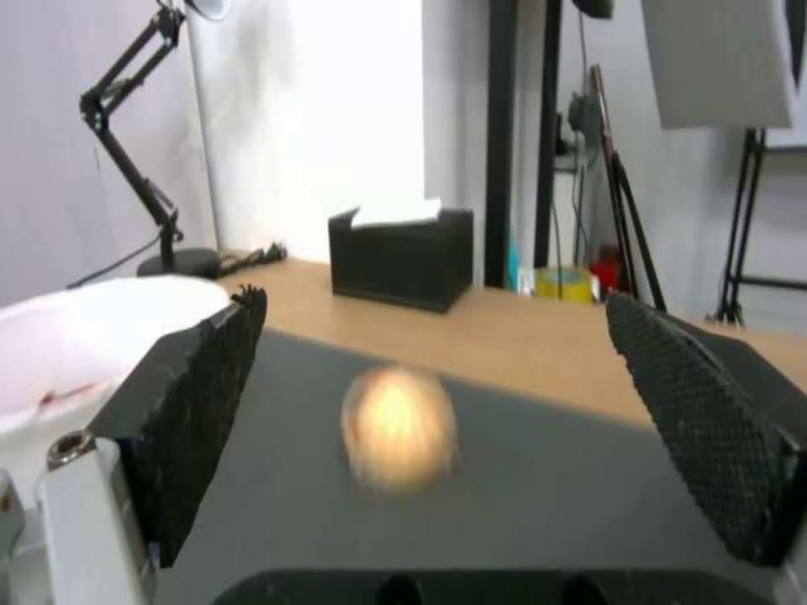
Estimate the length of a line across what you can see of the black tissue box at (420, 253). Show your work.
True size ≈ 22.7 cm
Edge pixels: (329, 244), (472, 259)
Apparent size = √((472 − 329)² + (259 − 244)²) = 144 px
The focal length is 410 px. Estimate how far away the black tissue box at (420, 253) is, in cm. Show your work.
Distance from the camera = focal length × true size ÷ apparent size = 410 × 22.7 ÷ 144 = 64.6 cm
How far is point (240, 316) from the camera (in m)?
0.110
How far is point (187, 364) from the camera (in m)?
0.086
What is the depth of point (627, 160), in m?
2.544
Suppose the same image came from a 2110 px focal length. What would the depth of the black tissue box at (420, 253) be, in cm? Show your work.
Distance from the camera = focal length × true size ÷ apparent size = 2110 × 22.7 ÷ 144 = 332.6 cm
